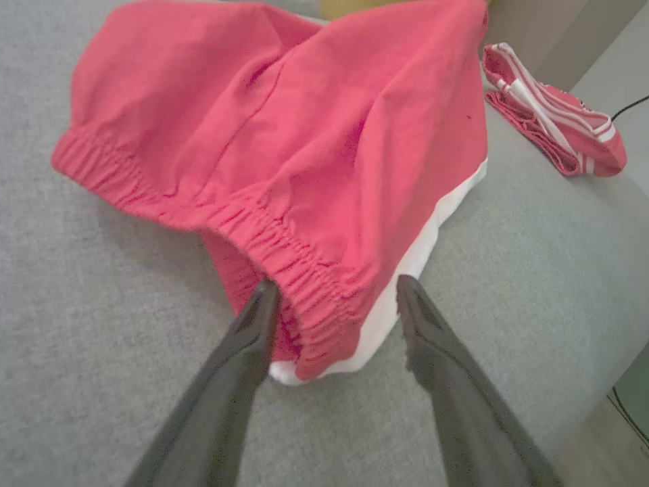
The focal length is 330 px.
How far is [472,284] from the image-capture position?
0.21 meters

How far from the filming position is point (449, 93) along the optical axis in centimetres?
17.6

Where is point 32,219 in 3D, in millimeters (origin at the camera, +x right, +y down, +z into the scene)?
(-120, -10, 136)

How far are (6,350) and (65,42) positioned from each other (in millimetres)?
205

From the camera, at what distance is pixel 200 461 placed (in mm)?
54

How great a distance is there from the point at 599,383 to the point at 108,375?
12.18 inches

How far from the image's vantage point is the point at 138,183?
122 millimetres

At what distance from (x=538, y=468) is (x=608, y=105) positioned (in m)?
1.00

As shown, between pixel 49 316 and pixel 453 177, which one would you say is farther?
pixel 453 177

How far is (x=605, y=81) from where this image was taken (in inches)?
29.11

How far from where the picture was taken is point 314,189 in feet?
0.45

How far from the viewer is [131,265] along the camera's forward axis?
0.457 ft

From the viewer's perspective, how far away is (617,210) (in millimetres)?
375

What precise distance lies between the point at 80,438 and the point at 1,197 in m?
0.10

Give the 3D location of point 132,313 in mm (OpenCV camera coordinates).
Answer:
(-75, 27, 129)

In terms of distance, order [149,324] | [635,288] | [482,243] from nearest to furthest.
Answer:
1. [149,324]
2. [482,243]
3. [635,288]

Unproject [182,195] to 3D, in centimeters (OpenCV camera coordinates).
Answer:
(-5.3, -1.8, 12.7)

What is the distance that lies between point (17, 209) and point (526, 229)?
33.2 cm

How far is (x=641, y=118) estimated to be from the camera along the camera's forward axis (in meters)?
0.69

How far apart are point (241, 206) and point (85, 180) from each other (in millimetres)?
54

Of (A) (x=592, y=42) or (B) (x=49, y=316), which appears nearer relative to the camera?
(B) (x=49, y=316)

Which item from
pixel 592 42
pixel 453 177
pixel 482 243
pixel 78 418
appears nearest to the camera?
pixel 78 418
